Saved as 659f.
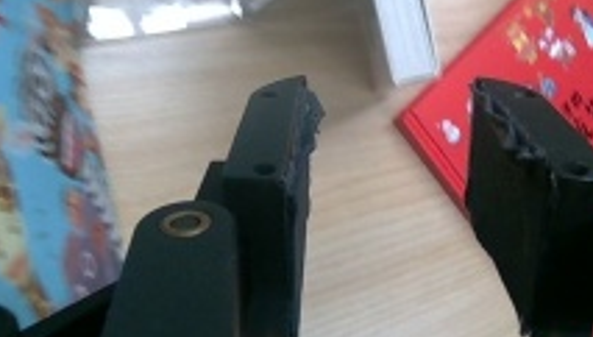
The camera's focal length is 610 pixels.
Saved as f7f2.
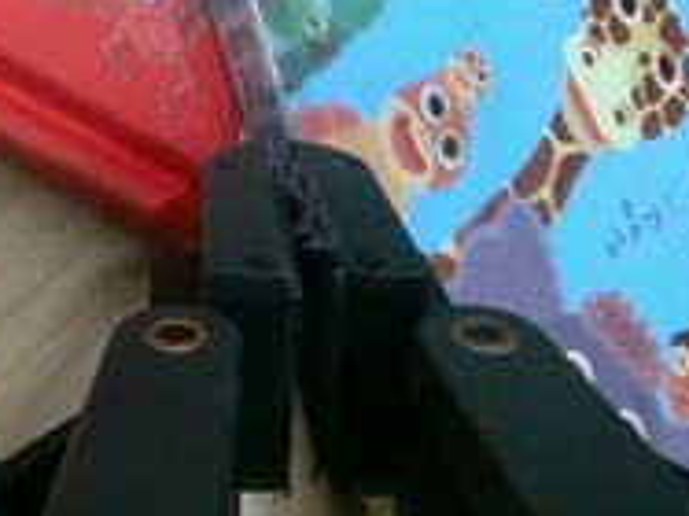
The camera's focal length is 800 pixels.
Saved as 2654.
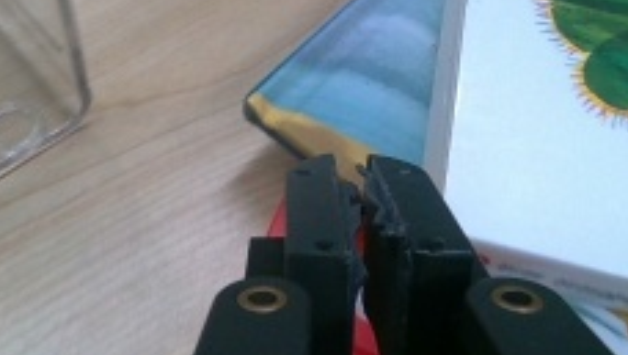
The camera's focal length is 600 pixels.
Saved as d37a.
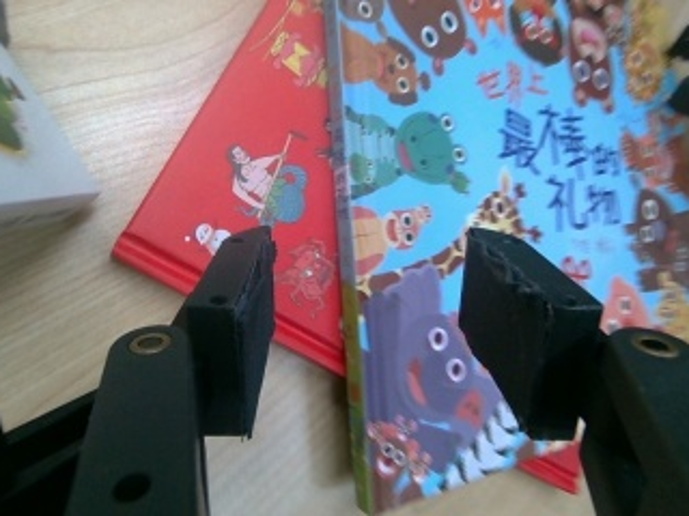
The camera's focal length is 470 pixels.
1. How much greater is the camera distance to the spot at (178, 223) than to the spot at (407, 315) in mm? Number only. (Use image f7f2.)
23
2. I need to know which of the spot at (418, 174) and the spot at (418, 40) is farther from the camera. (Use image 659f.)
spot at (418, 174)
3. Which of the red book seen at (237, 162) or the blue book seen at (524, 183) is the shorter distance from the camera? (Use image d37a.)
red book
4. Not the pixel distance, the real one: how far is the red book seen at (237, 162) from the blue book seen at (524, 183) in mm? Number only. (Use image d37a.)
139
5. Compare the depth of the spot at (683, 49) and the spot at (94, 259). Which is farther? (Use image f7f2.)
spot at (683, 49)
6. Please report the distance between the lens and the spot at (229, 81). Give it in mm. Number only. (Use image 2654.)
168
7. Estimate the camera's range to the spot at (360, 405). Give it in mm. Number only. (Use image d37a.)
167
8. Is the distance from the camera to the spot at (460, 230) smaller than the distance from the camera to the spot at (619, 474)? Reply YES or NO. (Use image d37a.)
NO
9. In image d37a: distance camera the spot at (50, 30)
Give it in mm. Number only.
144
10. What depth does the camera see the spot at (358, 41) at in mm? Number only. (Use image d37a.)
181
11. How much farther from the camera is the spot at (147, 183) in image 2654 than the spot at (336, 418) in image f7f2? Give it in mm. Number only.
69
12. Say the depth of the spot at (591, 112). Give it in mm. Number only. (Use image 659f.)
374
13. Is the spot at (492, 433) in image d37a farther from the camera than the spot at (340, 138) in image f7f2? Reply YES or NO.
YES
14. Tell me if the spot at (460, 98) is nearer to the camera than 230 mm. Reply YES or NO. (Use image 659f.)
NO
